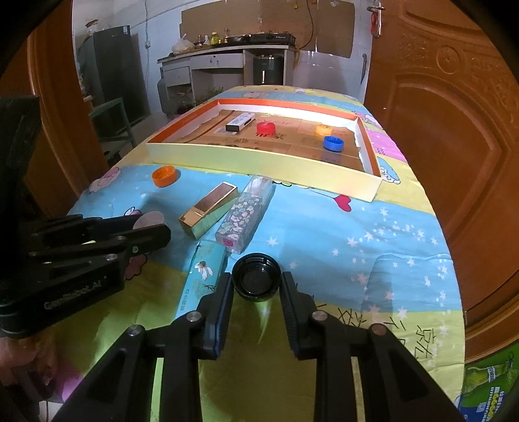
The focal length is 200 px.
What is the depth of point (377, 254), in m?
0.152
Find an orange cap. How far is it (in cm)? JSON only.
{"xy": [164, 175], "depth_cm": 22.0}
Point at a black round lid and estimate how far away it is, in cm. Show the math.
Location: (256, 274)
Edges: (256, 253), (256, 301)
Size in pixels = 301 - 253 = 48 px
Real size ~ 3.1 cm
Distance = focal length * real size / size in pixels = 200 * 3.1 / 48 = 12.9 cm
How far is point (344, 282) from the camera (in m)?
0.137
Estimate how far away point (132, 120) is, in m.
2.041
